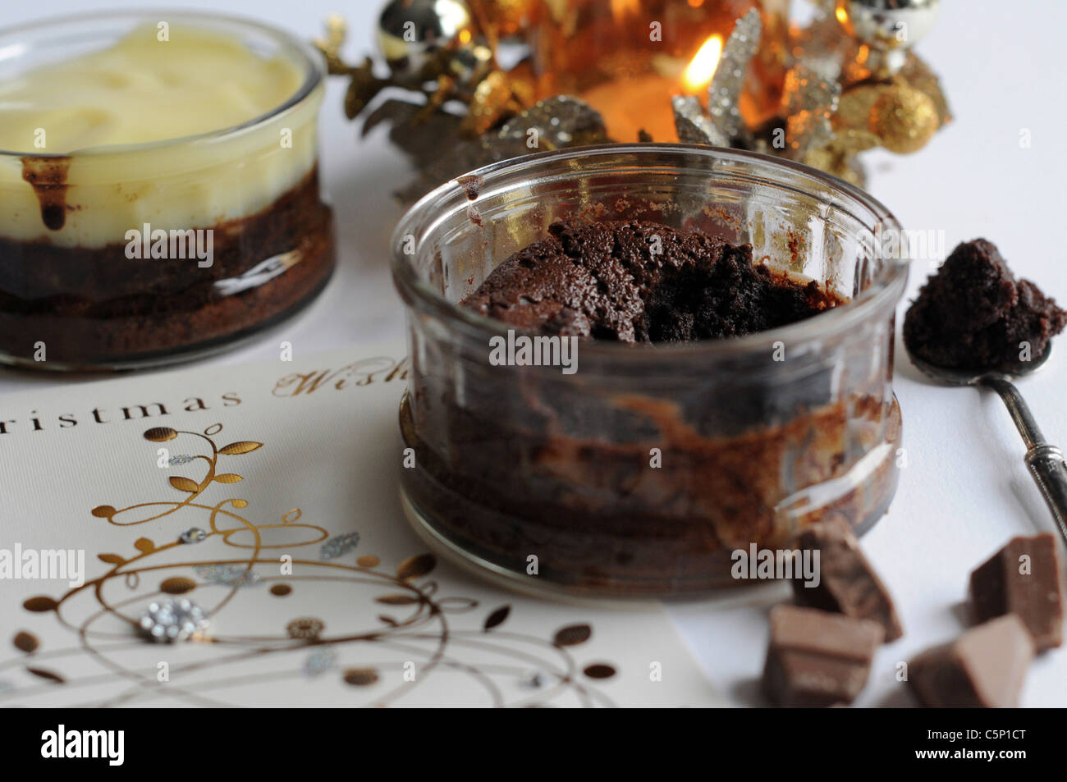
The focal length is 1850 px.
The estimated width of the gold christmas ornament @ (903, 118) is 1.5cm.
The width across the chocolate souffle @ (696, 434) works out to 8.5cm.
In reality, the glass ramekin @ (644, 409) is 8.6cm wide.
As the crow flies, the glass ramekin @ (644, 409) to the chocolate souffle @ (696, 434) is 1.0cm.
